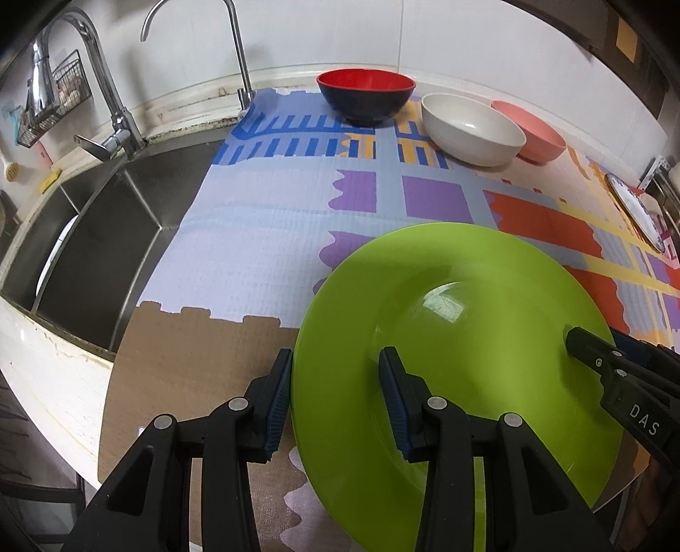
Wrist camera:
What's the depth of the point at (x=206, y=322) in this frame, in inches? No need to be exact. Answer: Looking through the camera, the point at (x=206, y=322) is about 6 in away.
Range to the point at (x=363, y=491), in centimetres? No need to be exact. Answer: From the lens, the point at (x=363, y=491) is about 9 cm away.
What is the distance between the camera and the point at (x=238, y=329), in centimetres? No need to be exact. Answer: Measured from the camera, the point at (x=238, y=329) is 16 cm away.
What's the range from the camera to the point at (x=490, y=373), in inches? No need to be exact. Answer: The range from the camera to the point at (x=490, y=373) is 5 in.
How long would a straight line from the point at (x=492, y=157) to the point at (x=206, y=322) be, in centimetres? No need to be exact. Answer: A straight line from the point at (x=492, y=157) to the point at (x=206, y=322) would be 30 cm long.
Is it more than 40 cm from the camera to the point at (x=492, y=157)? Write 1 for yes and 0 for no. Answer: 0
